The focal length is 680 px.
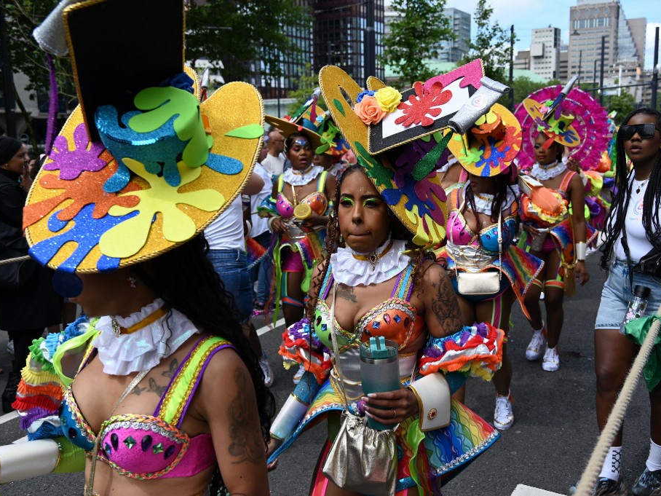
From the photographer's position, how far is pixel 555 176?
6.43 m

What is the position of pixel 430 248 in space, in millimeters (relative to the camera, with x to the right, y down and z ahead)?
(409, 3, 2775)

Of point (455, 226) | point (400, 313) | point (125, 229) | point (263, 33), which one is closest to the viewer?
point (125, 229)

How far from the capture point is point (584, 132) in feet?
23.0

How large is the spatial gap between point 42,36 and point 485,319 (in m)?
3.77

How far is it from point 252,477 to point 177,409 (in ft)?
0.87

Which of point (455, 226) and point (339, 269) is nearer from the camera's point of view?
point (339, 269)

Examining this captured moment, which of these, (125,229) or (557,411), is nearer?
(125,229)

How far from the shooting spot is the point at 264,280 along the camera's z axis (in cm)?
751

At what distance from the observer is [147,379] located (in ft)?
6.04

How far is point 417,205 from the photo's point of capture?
2.70 meters

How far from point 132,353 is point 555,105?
224 inches

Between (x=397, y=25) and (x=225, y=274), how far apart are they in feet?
43.7

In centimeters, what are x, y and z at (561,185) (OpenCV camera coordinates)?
(215, -58, 633)

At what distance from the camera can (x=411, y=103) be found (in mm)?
2708

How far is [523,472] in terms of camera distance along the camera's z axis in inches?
165

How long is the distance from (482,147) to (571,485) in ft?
7.26

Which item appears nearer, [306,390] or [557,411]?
[306,390]

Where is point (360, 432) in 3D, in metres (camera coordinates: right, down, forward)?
(0.11, 0.68, 2.50)

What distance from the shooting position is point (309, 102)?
6.70 m

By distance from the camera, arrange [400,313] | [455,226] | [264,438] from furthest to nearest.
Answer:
[455,226]
[400,313]
[264,438]

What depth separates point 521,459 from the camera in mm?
4391

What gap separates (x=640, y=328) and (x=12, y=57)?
17249mm
